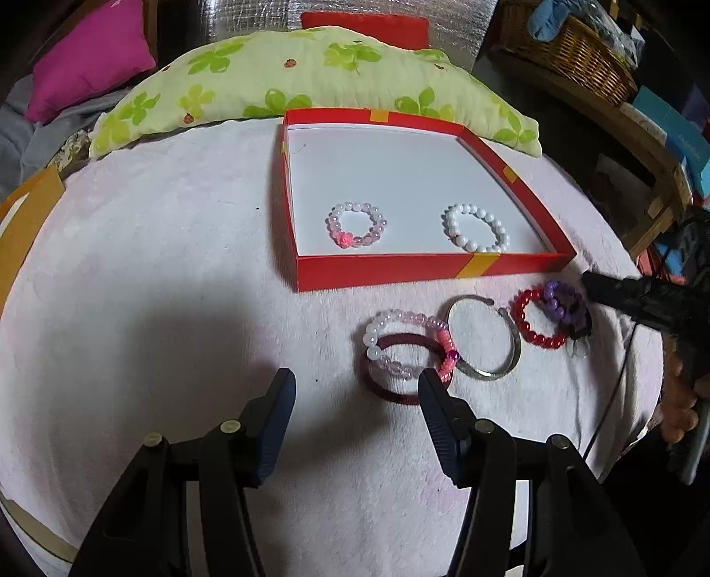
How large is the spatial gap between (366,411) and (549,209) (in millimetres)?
388

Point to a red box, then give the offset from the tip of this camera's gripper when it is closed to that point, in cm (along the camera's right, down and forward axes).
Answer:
[399, 266], offset (2.8, -5.9, 3.8)

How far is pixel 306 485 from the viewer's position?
11.6 cm

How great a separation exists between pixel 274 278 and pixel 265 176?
0.418 ft

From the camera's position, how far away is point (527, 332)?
0.576 feet

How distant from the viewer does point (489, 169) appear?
30.4 cm

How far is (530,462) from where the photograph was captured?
0.056 meters

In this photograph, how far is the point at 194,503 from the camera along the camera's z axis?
9.5 centimetres

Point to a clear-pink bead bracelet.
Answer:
(401, 344)

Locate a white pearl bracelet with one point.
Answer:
(477, 228)

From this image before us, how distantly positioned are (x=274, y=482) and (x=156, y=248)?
188mm

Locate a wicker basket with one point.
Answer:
(572,48)

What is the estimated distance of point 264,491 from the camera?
111 mm

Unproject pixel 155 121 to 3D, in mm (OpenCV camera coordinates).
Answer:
(-310, -285, 264)

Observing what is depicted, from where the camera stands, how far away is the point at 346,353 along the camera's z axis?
15.5 cm

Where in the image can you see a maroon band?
[390,395]

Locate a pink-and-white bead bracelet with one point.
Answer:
[357,225]

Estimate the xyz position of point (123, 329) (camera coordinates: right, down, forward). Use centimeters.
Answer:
(-15.7, 1.7, 13.5)

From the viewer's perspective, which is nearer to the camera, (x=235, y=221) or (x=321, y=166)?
(x=235, y=221)

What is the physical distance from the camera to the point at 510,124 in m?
0.384

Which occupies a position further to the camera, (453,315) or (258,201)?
(258,201)

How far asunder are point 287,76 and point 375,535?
50.7 centimetres
